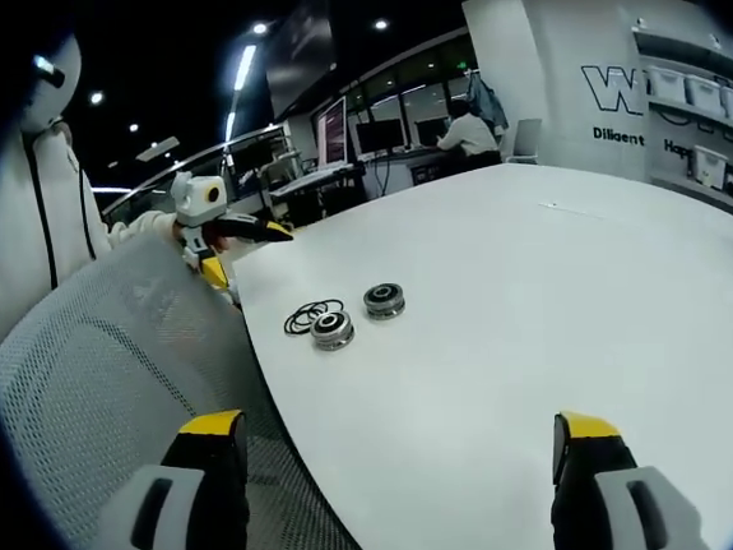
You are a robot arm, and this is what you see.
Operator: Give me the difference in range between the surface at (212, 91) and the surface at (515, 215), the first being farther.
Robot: 8.0 ft
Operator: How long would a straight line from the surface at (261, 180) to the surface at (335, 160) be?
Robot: 9.9 ft
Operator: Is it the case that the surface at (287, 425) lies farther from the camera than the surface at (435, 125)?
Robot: No
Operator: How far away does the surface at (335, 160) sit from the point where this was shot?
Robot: 2.9 ft
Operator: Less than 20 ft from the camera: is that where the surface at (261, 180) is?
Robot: Yes
